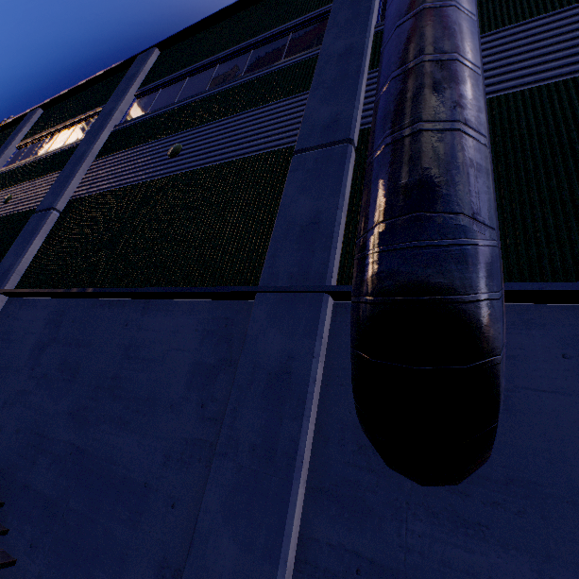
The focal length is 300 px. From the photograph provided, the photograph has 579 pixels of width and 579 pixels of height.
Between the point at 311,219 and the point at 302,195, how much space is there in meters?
0.52

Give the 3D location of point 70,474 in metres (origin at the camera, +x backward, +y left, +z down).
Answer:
(-3.98, 2.94, 2.49)

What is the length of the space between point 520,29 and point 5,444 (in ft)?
33.0

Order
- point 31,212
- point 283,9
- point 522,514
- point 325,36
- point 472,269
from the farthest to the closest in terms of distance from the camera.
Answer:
1. point 31,212
2. point 283,9
3. point 325,36
4. point 522,514
5. point 472,269

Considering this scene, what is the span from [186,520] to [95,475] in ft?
5.18

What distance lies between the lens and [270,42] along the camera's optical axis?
796 centimetres

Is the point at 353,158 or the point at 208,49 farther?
the point at 208,49

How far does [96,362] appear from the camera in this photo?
4.80 m

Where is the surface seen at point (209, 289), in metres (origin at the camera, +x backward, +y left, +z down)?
(-4.16, 1.11, 0.01)

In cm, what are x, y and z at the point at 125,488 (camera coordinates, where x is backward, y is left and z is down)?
(-357, 197, 239)

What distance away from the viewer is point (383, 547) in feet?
7.90

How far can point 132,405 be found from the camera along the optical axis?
4.10m

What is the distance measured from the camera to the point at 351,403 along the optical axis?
300cm

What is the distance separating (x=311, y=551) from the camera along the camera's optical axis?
258 centimetres

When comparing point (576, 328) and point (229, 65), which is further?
point (229, 65)

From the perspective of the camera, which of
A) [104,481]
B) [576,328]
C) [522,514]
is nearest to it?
[522,514]

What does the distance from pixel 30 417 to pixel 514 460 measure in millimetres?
6488

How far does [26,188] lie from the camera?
10.3 m

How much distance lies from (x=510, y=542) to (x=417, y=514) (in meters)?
0.61

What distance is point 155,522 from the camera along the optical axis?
3.23 meters

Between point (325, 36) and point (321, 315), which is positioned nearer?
point (321, 315)

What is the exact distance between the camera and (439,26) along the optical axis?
107 inches

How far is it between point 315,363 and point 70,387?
13.8ft
